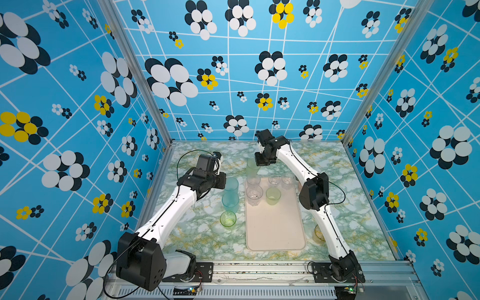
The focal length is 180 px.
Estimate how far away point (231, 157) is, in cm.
114.9
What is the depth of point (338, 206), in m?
0.933
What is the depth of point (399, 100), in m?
0.837
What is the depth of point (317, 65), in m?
0.896
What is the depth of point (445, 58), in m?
0.638
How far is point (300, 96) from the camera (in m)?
1.024
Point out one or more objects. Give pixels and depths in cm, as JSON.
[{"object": "clear smooth glass", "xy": [254, 193], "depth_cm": 95.7}, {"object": "clear faceted glass", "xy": [288, 179], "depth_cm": 100.9}, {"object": "clear ribbed glass", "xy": [274, 180], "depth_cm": 100.9}]
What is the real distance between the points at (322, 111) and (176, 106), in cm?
86.2
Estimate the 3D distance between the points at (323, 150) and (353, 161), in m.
0.203
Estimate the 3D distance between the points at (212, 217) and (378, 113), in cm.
100.6
